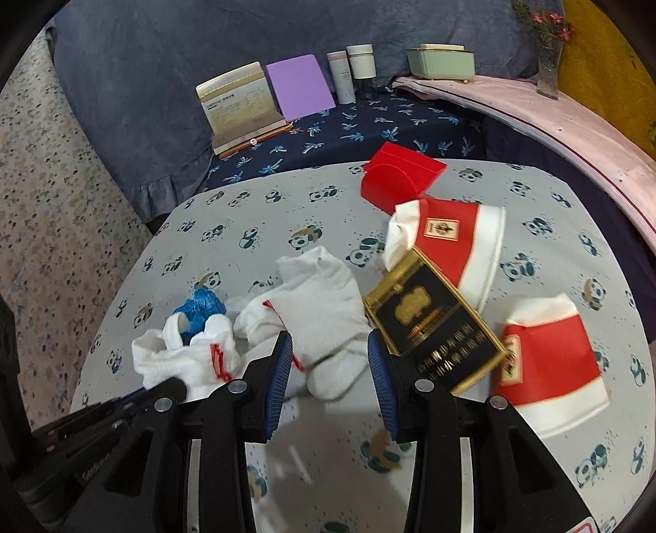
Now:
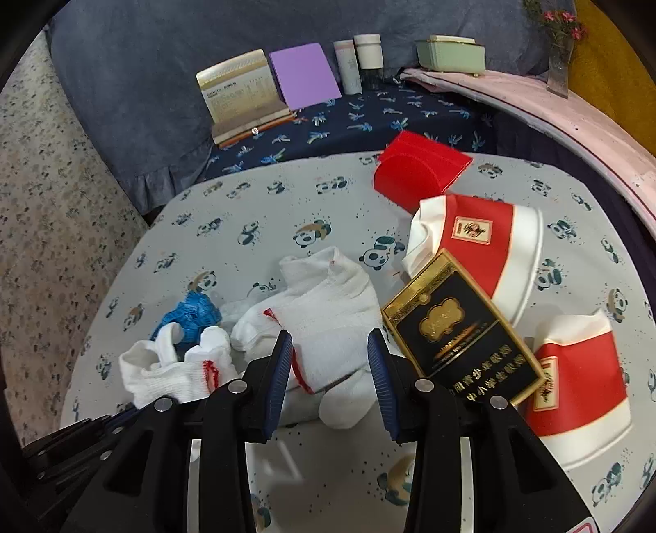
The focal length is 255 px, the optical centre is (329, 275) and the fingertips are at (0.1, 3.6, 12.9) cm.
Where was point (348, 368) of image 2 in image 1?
[333, 347]
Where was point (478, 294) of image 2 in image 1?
[444, 284]
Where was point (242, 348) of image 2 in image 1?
[243, 336]
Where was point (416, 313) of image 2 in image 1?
[391, 300]
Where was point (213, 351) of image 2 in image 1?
[219, 335]
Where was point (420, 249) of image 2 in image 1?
[396, 246]
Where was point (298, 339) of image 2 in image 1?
[291, 325]
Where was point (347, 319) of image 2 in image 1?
[333, 307]
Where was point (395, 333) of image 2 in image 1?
[375, 319]
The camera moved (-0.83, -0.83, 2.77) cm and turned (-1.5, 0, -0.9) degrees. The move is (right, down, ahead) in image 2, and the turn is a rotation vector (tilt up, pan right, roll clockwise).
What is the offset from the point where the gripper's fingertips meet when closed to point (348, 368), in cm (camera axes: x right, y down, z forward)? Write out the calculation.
Match in image 1: (333, 347)
Lens distortion: too large to triangulate
Depth by eye ≈ 12.9 cm
Right of the camera ≈ 1.0 cm
Down from the camera ≈ 4.9 cm
Offset = (right, down, depth) - fingertips = (1.0, 4.9, 12.9) - (0.1, 3.6, 12.9) = (0.9, 1.3, 0.0) cm
Is that point where the fingertips would close? maybe
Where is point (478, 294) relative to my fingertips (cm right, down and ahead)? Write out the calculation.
Match in image 1: (444, 284)
Lens distortion: too large to triangulate
Depth by eye ≈ 11.3 cm
Right of the camera ≈ 7.5 cm
Down from the camera ≈ 1.0 cm
Offset = (right, down, depth) - fingertips = (7.5, 1.0, 11.3) - (0.1, 3.6, 12.9) = (7.4, -2.6, -1.6) cm
Is that point where the fingertips would close? no
